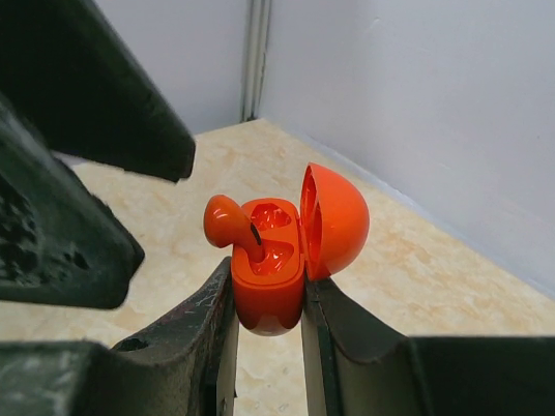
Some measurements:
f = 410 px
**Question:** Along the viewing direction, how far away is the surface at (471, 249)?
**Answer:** The camera is 607 mm from the surface at (471, 249).

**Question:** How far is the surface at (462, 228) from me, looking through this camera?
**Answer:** The surface at (462, 228) sits about 630 mm away.

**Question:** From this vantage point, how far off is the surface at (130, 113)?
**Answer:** Roughly 104 mm from the viewpoint.

